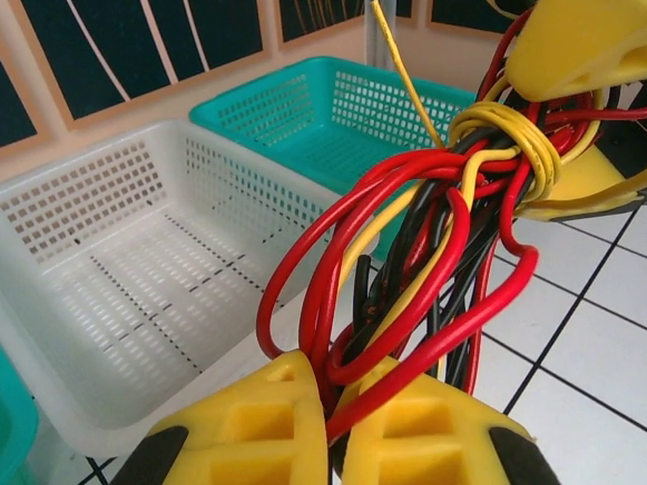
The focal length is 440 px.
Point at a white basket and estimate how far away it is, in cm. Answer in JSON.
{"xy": [121, 261], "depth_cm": 49.4}
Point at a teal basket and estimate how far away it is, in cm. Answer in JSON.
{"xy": [326, 117], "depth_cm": 70.8}
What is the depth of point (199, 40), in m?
0.615
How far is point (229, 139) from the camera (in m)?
0.495
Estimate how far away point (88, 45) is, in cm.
51.6
